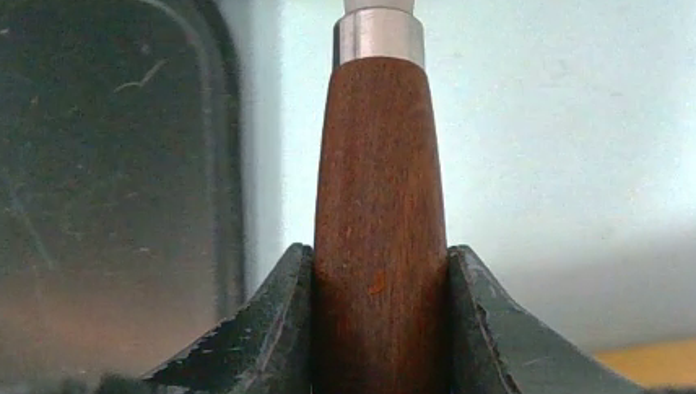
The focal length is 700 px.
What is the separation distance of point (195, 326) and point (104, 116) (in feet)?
0.257

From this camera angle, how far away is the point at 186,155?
23.0cm

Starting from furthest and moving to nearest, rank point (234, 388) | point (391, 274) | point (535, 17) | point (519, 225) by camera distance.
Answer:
point (519, 225) → point (535, 17) → point (391, 274) → point (234, 388)

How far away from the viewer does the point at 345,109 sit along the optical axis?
5.19 inches

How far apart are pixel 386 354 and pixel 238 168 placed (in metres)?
0.127

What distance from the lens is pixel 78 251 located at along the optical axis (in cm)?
24.4

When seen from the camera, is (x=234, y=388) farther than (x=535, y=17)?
No

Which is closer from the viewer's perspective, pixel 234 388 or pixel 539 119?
pixel 234 388

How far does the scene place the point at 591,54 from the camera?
0.210 m

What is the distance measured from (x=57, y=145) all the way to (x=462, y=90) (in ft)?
0.433

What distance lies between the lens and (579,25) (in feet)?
0.680

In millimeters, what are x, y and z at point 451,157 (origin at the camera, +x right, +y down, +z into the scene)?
(33, -13, 224)

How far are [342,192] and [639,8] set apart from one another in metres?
0.131

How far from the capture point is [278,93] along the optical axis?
0.222 m

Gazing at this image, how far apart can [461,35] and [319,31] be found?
0.142ft

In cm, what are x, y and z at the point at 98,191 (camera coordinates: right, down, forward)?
(-8.2, -0.2, 23.6)

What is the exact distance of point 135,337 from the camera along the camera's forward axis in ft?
0.831

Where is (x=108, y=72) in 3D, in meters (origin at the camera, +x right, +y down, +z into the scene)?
(-0.075, -0.039, 0.223)

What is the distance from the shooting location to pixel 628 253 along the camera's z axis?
0.229 m

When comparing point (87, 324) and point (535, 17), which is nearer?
point (535, 17)

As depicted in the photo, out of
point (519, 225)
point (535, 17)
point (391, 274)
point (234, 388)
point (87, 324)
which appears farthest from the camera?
point (87, 324)

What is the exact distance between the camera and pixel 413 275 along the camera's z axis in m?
0.120

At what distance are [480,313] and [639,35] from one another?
5.57 inches
